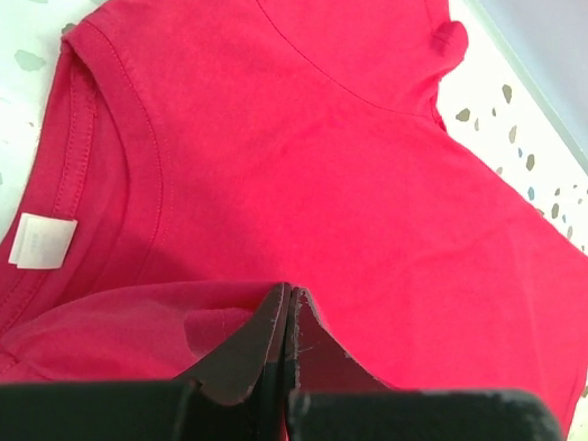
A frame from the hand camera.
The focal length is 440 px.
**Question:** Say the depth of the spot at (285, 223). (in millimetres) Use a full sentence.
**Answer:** Relative to the camera, the spot at (285, 223) sits at a depth of 304 mm.

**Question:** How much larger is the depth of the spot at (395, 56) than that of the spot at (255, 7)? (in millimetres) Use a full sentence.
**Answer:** The spot at (395, 56) sits deeper in the scene than the spot at (255, 7), by 55 mm.

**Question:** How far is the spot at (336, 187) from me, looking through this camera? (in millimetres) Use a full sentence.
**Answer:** From where the picture was taken, the spot at (336, 187) is about 321 mm away.

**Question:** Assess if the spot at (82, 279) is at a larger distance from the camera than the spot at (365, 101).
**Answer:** no

